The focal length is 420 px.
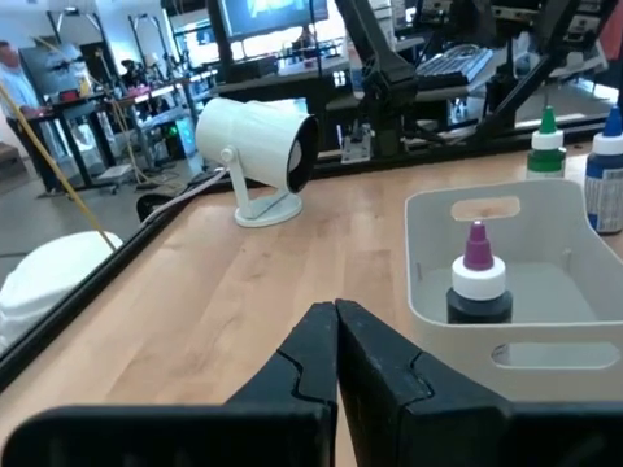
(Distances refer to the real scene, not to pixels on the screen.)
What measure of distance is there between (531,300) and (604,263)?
0.209 feet

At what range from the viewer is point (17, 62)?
11.277 ft

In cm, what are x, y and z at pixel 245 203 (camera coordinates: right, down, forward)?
(-9.5, -4.4, 60.6)

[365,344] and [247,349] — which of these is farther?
[247,349]

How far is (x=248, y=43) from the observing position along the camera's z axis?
130.3cm

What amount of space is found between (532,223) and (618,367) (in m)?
0.178

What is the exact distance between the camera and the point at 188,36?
4319 millimetres

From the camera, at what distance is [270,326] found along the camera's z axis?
1.298 ft

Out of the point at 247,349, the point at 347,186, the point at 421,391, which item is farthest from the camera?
the point at 347,186

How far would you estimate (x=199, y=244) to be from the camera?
59.7cm

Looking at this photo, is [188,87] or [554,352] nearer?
[554,352]

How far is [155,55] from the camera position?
4434 millimetres

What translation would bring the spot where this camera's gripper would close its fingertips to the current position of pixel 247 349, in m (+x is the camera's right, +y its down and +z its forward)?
(-0.062, 0.083, 0.262)

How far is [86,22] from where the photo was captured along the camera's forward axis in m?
4.017

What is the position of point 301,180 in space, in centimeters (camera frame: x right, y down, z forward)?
(-1.5, -7.6, 61.2)

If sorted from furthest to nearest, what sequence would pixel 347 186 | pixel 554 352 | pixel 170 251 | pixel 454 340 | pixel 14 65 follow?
pixel 14 65 → pixel 347 186 → pixel 170 251 → pixel 554 352 → pixel 454 340

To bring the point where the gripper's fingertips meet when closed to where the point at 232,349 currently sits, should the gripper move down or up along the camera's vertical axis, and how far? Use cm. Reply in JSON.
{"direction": "down", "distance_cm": 8.5}

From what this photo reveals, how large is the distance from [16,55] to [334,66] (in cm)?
354.5

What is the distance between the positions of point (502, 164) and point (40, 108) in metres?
3.965

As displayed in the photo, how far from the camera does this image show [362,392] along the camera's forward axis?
80 mm

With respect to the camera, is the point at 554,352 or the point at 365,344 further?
the point at 554,352

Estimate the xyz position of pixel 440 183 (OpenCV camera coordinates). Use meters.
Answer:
(0.193, -0.075, 0.643)

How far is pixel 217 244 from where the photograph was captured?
0.585 metres

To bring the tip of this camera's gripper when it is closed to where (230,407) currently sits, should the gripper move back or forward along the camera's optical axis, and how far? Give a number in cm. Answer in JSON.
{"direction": "back", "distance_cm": 7.4}

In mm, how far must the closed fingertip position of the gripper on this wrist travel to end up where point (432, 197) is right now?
293

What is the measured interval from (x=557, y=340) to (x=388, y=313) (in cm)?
17.5

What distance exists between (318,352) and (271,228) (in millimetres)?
531
